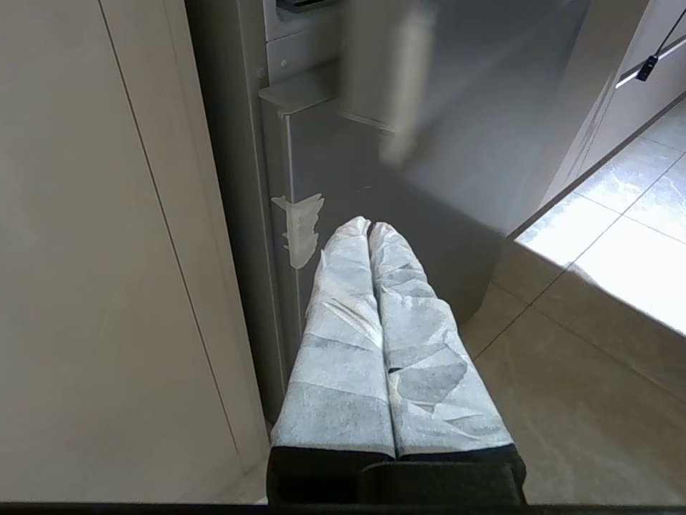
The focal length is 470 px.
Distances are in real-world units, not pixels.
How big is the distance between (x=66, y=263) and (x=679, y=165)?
83.65 inches

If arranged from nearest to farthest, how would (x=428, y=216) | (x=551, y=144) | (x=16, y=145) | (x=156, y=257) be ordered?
(x=16, y=145) → (x=156, y=257) → (x=428, y=216) → (x=551, y=144)

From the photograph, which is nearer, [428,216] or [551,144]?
[428,216]

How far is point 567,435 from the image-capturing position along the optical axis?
104.5 centimetres

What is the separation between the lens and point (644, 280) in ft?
4.56

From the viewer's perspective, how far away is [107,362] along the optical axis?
51.7 cm

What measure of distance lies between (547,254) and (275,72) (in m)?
1.26

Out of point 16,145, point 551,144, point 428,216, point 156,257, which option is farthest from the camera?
point 551,144

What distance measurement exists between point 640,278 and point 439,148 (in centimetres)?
110.2

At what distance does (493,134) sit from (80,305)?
0.61 meters

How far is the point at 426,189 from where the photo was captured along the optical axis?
0.66m

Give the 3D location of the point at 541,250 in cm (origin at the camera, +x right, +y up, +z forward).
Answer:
(61.5, 2.1, 146.5)

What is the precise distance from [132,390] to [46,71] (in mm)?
396

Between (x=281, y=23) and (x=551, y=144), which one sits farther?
(x=551, y=144)

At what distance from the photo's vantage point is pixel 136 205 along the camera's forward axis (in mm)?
434

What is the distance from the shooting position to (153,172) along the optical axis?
42.9 cm

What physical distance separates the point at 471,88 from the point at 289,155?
0.29 meters

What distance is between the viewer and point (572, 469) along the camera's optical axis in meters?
0.99

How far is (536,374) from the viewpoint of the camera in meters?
1.16

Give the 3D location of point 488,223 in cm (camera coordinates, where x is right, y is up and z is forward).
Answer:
(28.5, 6.7, 92.5)

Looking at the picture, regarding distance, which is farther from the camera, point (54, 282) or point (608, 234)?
point (608, 234)

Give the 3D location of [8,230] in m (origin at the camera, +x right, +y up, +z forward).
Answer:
(-0.272, 0.022, 0.365)

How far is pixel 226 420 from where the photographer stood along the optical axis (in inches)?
31.04
